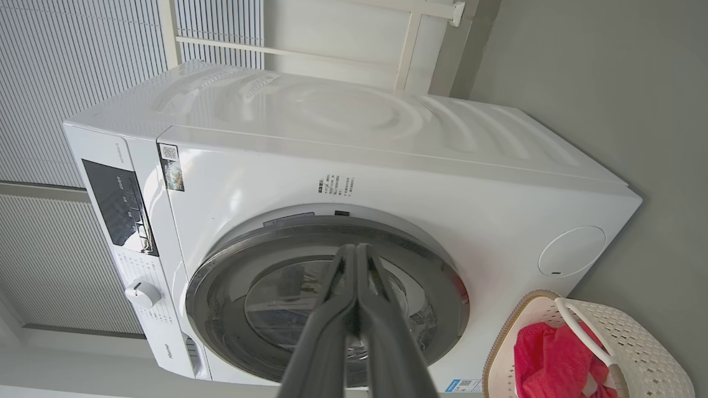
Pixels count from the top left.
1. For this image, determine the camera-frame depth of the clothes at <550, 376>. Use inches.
Roughly 17.2 in from the viewpoint.
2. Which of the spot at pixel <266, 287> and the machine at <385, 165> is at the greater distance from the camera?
Looks like the spot at pixel <266, 287>.
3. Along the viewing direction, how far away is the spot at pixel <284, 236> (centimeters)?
Depth: 41.2 cm.
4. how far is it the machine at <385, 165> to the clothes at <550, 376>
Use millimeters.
They're about 377 mm apart.
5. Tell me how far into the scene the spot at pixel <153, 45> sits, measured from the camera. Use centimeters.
Looks like 111.9 cm.
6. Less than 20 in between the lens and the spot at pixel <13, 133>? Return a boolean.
false
